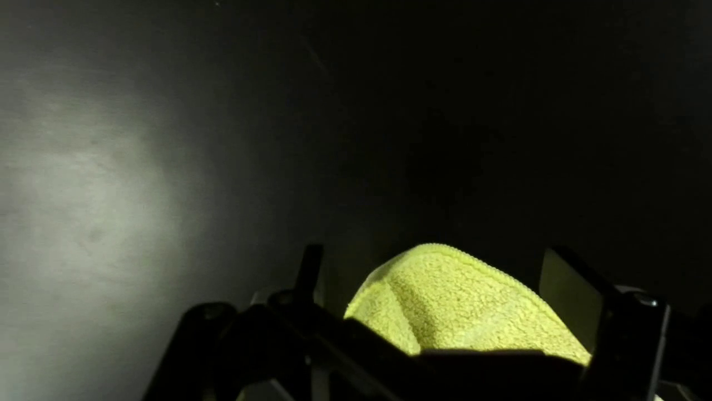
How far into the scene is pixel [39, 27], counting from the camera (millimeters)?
about 190 millimeters
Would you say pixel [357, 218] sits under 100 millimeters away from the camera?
no
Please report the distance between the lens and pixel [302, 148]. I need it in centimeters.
about 20.7 centimeters
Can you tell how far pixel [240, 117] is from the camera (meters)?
about 0.202 meters
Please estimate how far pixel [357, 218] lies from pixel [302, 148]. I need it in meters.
about 0.047 meters
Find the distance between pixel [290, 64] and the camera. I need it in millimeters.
about 195 millimeters
